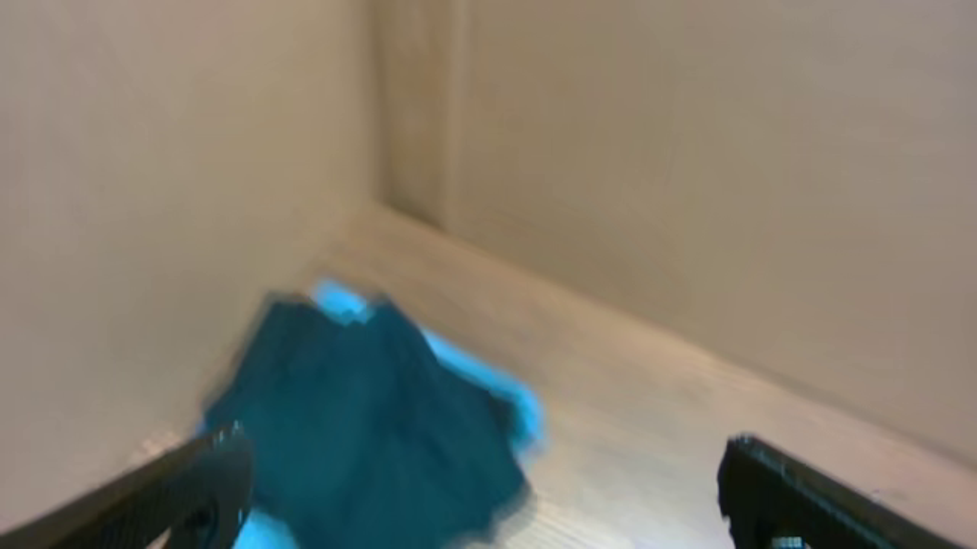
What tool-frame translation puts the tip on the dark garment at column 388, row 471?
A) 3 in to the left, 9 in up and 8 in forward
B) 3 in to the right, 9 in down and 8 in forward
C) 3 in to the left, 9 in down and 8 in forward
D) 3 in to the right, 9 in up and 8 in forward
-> C
